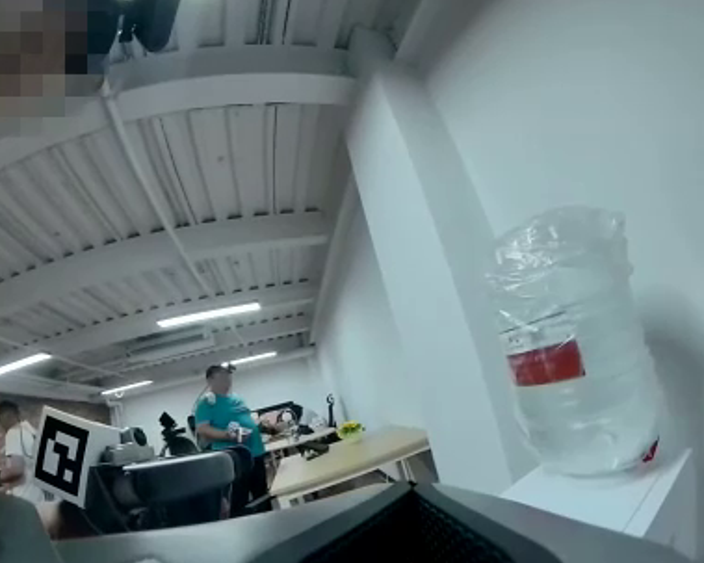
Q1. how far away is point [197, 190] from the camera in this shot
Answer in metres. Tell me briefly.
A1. Roughly 2.35 metres.

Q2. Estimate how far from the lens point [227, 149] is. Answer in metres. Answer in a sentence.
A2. It's about 2.09 metres away.

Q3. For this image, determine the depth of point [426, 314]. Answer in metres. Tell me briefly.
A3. 0.98 metres.

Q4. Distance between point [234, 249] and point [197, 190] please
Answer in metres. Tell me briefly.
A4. Best guess: 0.62 metres.

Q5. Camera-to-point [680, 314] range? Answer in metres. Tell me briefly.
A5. Approximately 0.35 metres.

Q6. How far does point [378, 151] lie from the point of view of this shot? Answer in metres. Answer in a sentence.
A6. The camera is 1.25 metres from point [378, 151].

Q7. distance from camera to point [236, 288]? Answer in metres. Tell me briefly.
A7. 4.04 metres.

